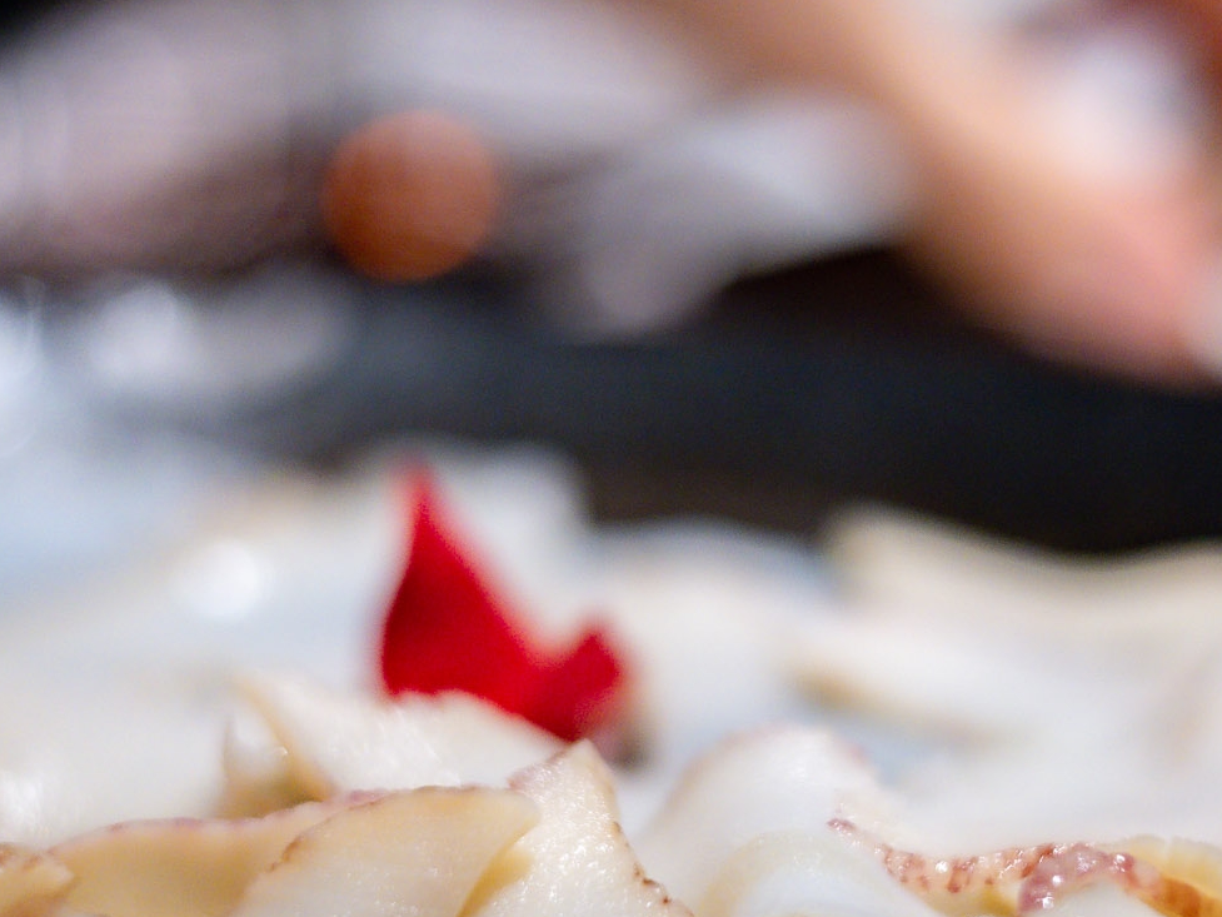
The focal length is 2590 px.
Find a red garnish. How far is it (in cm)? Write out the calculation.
Position in the image: (485, 638)
Edges: (403, 574), (608, 728)
Apparent span = √((608 - 403)² + (728 - 574)²) = 256 px
Actual span ≈ 2.2 cm
Depth = focal length × actual span / apparent span = 2590 × 2.2 / 256 = 22.3 cm
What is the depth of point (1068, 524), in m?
0.257
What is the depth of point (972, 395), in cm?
26.5
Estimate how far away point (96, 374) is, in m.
0.290
